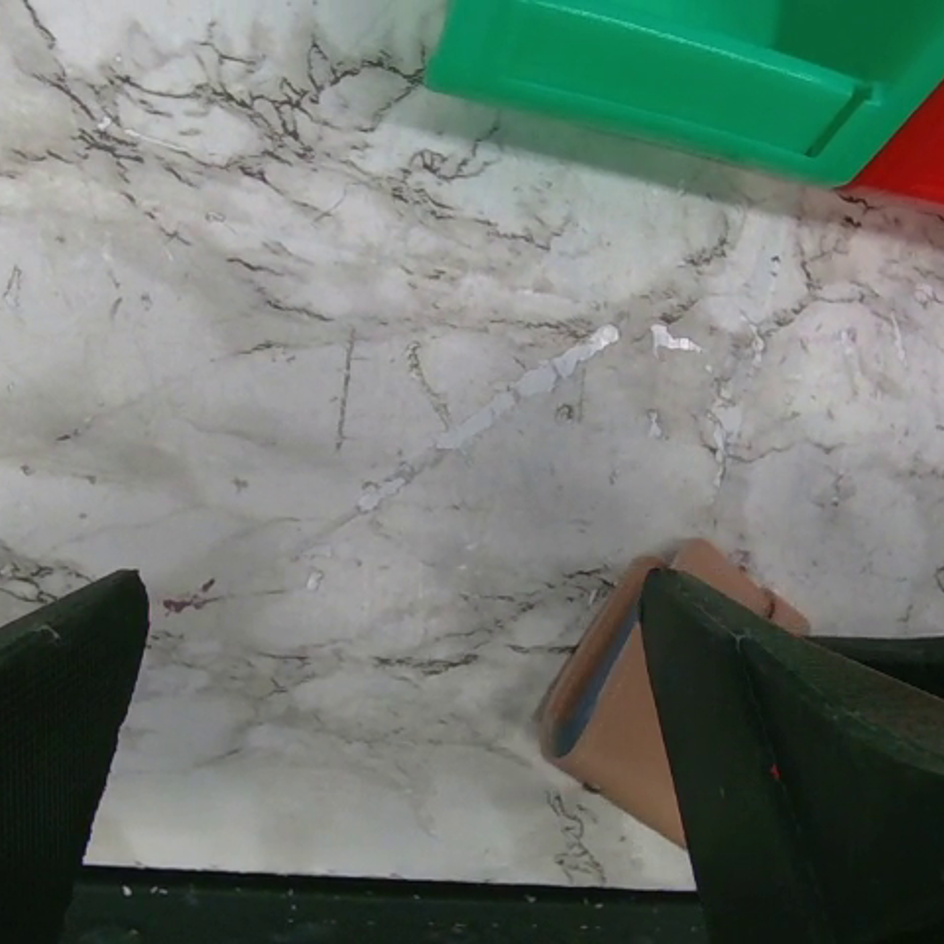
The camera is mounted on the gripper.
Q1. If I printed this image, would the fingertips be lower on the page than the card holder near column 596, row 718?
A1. no

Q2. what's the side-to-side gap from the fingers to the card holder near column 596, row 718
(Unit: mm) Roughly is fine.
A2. right by 53 mm

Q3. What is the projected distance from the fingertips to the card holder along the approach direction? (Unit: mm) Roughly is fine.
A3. roughly 21 mm

